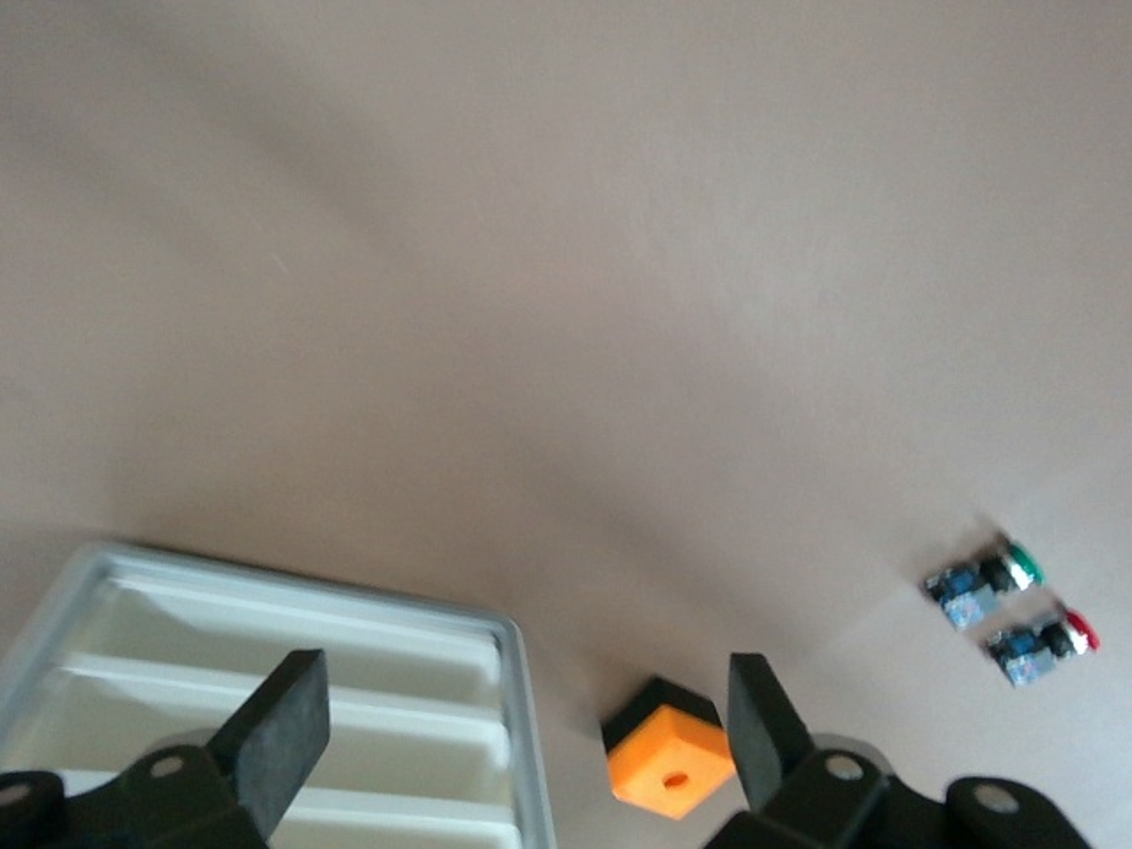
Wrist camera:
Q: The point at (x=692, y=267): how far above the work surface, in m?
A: ~0.00 m
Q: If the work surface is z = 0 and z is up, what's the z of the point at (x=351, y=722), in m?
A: ~0.09 m
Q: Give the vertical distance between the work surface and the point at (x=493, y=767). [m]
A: ~0.11 m
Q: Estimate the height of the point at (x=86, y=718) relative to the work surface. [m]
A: ~0.11 m
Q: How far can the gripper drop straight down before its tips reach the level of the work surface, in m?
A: ~0.27 m
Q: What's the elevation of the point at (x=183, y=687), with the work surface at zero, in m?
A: ~0.09 m
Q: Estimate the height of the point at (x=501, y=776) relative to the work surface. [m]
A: ~0.12 m
